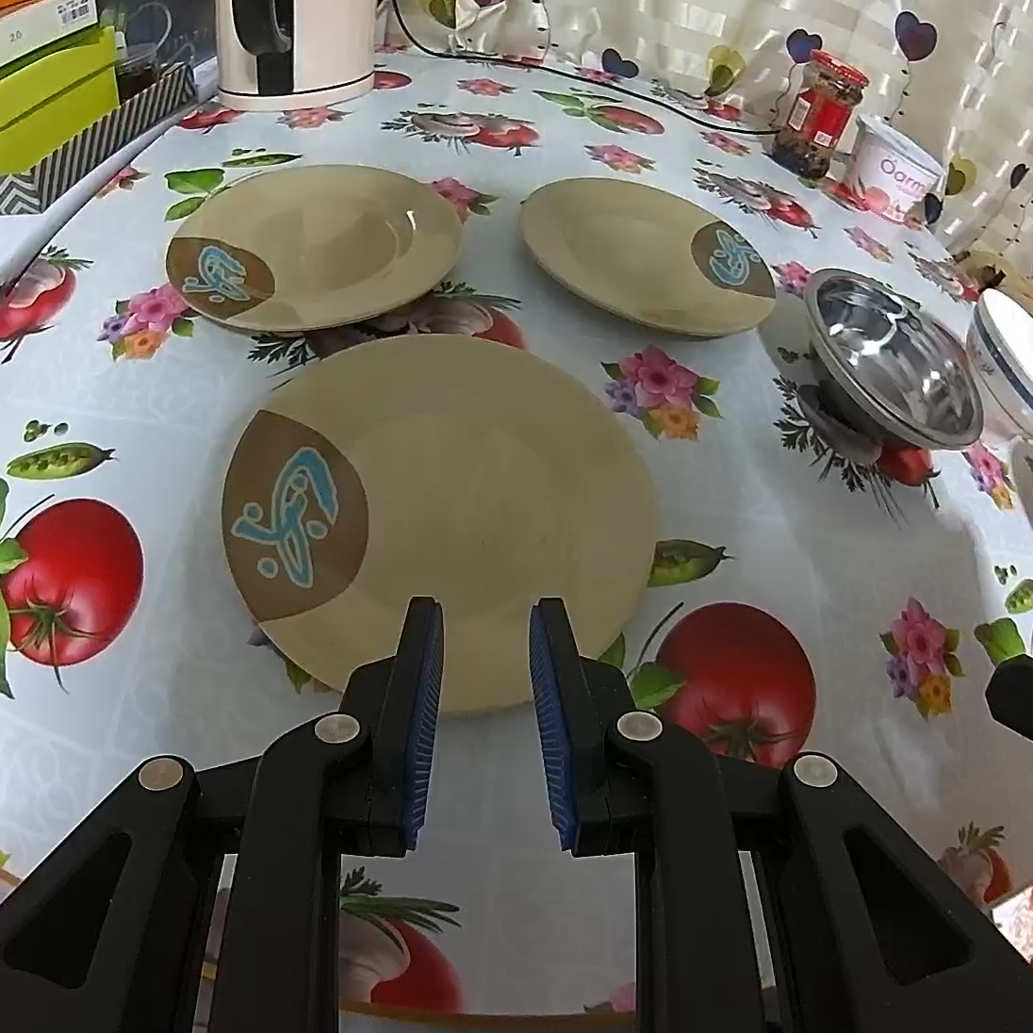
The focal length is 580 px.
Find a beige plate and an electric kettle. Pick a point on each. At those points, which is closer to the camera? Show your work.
Beige plate: pixel (450, 468), depth ≈ 21.2 cm
Electric kettle: pixel (324, 34), depth ≈ 35.2 cm
Depths: 21.2 < 35.2
Closer to the camera: beige plate
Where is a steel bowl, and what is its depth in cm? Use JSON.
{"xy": [900, 370], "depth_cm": 28.2}
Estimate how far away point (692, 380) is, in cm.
26.1
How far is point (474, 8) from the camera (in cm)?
50.1
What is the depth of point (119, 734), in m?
0.145
